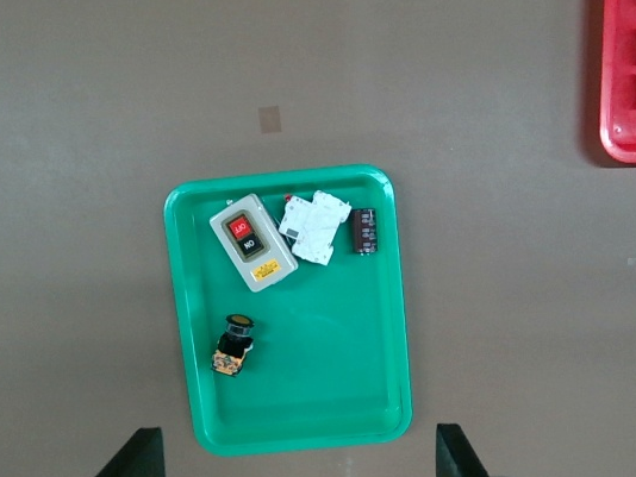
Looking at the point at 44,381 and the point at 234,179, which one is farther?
the point at 44,381

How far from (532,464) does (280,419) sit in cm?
32.8

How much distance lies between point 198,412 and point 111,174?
30.2cm

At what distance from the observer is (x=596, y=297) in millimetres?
546

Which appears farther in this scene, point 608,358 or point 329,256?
point 608,358

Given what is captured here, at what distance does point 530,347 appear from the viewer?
1.818ft

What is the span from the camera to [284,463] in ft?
1.890

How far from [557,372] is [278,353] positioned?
0.349m

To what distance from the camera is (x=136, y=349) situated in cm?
57.1

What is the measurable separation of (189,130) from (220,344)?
0.830ft

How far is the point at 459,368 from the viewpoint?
0.559 metres

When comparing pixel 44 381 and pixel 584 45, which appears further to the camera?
pixel 44 381

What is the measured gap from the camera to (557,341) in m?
0.552

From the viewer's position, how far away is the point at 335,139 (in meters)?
0.542

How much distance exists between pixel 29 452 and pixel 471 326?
1.916ft

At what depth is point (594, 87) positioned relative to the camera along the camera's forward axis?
527 mm

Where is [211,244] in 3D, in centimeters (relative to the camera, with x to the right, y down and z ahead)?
(-12.7, 0.8, 55.5)

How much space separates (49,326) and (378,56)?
51.3 centimetres

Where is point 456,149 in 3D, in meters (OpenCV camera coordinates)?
(0.162, -0.104, 0.538)

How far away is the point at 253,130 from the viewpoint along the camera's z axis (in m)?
0.545

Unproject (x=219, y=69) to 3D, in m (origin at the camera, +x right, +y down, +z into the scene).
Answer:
(-0.112, -0.194, 0.541)
